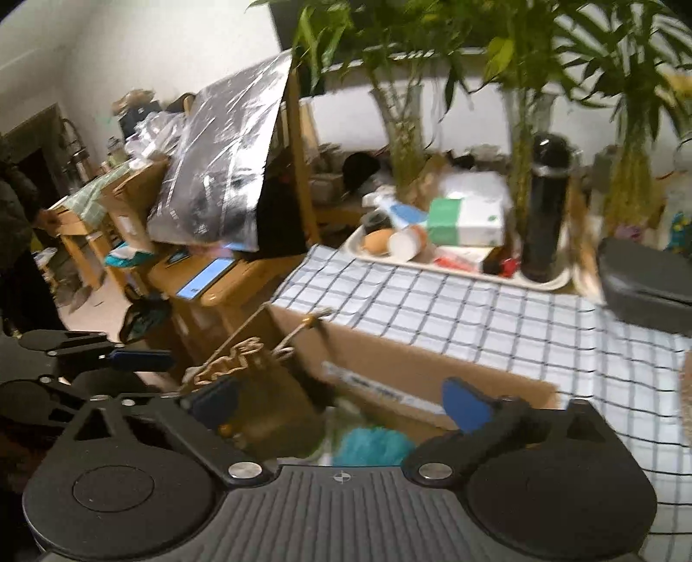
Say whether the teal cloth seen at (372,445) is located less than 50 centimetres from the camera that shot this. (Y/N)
Y
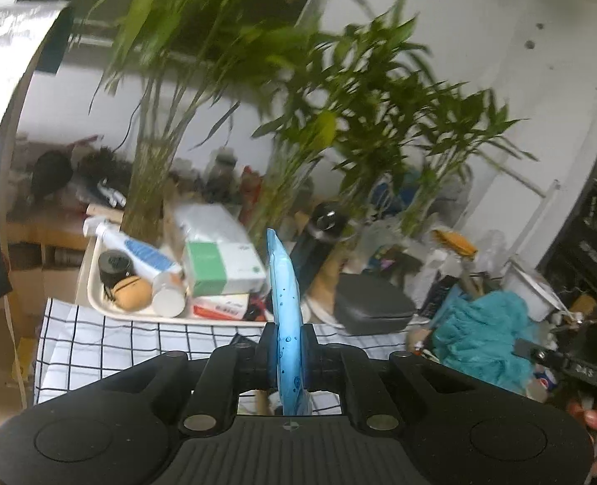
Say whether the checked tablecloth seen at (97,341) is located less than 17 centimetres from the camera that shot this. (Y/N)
N
